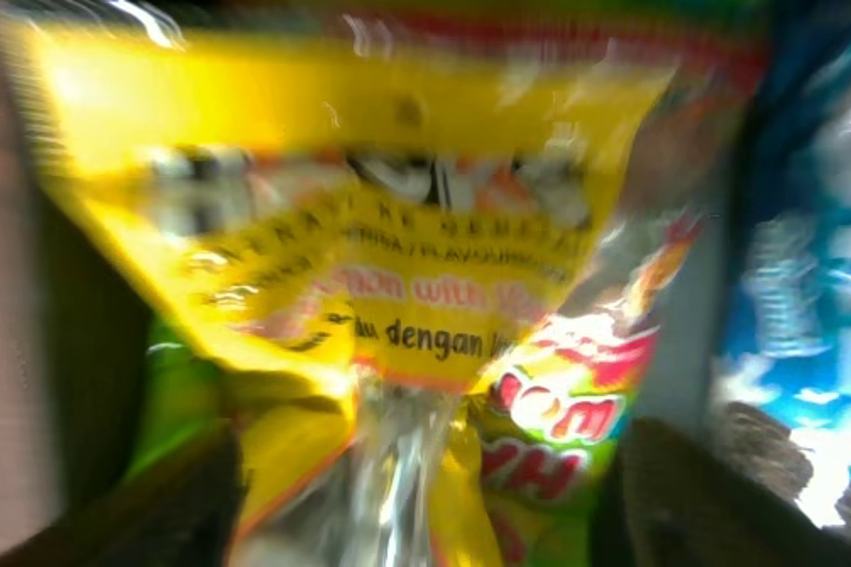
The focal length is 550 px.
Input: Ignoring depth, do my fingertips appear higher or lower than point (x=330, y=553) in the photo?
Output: Higher
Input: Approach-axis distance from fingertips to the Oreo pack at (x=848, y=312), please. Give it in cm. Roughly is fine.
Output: 3 cm
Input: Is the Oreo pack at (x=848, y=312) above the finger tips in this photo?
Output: Yes
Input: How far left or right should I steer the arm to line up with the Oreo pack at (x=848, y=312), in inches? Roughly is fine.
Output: Right by 4 in
